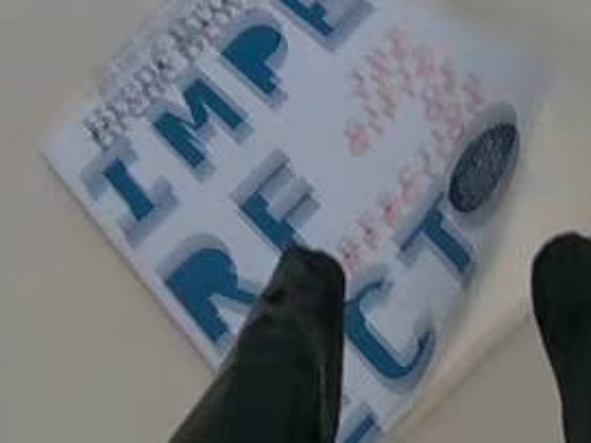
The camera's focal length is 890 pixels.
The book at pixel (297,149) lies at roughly 31.6 centimeters from the camera.
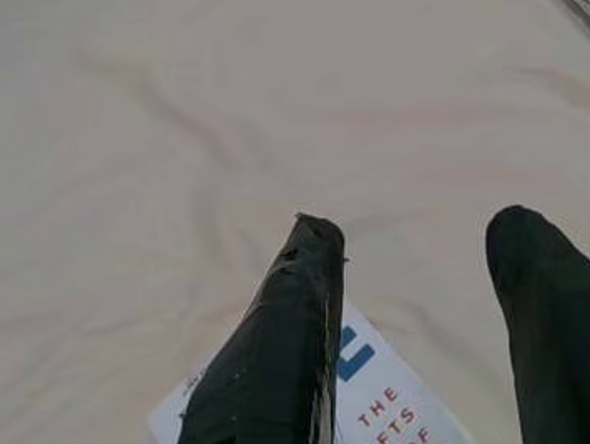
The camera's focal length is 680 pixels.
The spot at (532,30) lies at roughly 53.1 centimeters from the camera.
